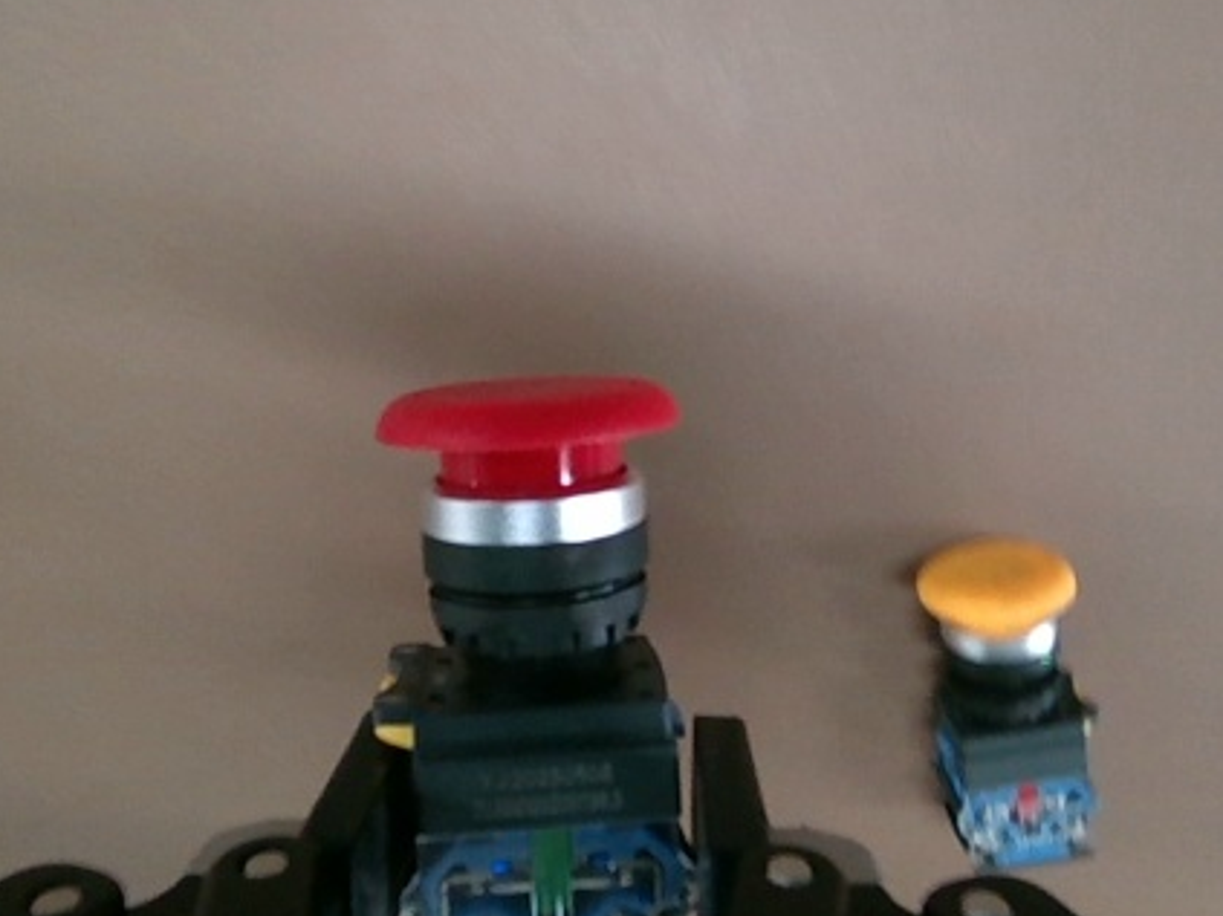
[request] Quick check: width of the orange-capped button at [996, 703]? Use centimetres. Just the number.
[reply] 3.8
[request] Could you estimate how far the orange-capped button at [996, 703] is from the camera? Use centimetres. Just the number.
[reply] 29.0
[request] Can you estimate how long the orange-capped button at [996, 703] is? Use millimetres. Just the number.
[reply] 86
